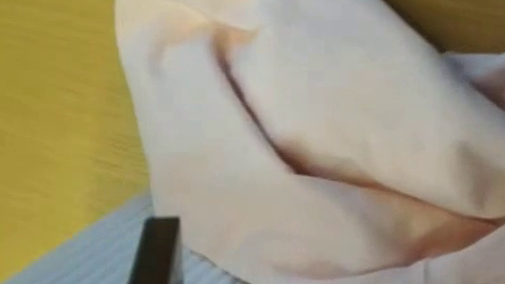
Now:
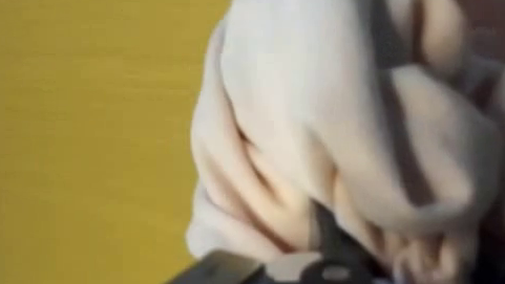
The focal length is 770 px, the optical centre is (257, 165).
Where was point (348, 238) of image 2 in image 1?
moved
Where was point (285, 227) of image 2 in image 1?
moved
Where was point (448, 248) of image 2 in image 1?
moved
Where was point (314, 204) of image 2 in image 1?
moved
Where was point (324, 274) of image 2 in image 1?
on the gripper
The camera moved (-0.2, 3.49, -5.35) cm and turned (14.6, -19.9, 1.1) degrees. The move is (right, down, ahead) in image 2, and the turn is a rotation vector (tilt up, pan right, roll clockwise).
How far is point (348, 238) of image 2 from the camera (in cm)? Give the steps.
Same point in image 1: it moved, so can't triangulate
Depth by eye: about 13.7 cm
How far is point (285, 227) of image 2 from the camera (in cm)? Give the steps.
Same point in image 1: it moved, so can't triangulate
Depth by eye: about 14.8 cm
